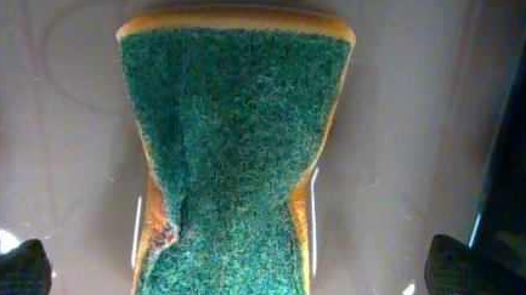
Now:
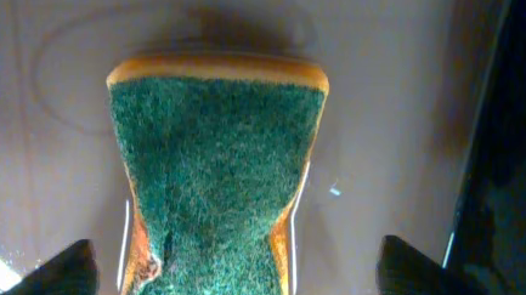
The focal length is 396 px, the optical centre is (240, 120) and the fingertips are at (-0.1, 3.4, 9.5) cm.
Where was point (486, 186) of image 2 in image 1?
[524, 152]
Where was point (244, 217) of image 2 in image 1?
[264, 179]
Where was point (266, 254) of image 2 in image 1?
[286, 220]
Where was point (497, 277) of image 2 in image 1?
out of view
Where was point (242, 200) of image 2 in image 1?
[262, 160]
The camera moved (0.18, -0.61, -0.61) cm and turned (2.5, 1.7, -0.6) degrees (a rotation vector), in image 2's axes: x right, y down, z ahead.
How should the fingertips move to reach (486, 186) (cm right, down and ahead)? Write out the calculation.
Same point in image 1: (524, 152)
Lens distortion: small, but there's too little parallax to triangulate reliably
Estimated depth ≈ 11.7 cm
Right of the camera = (x - centre x) × depth / focal length = (486 - 240) × 11.7 / 396 = 7.3 cm
Down from the camera = (y - centre y) × depth / focal length = (186 - 120) × 11.7 / 396 = 1.9 cm
From the fingertips = (right, down, depth) - fingertips = (7.3, 1.9, 11.7) - (-0.1, 3.4, 9.5) = (7.4, -1.5, 2.2) cm
Between the fingers? no
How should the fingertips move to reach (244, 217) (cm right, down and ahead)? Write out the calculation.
Same point in image 1: (264, 179)
Lens distortion: small
Corrected for the turn = (264, 179) rotated by (-2.5, -1.7, 0.6) degrees = (252, 197)
Shift in y = 197 - 217 = -20 px
Pixels from centre = 197 - 120 = 77 px
Depth = (focal length × move down - pixels from centre × move ahead) / shift = (396 × (-0.61) - 77 × (-0.61)) / (-20) = (-241.56 - (-46.97)) / (-20) = -194.59 / (-20) = 9.7 cm
Right of the camera = (x - centre x) × depth / focal length = (244 - 240) × 9.7 / 396 = 0.1 cm
Down from the camera = (y - centre y) × depth / focal length = (217 - 120) × 9.7 / 396 = 2.4 cm
From the fingertips = (right, down, depth) - fingertips = (0.1, 2.4, 9.7) - (-0.1, 3.4, 9.5) = (0.2, -1.0, 0.2) cm
Between the fingers? maybe
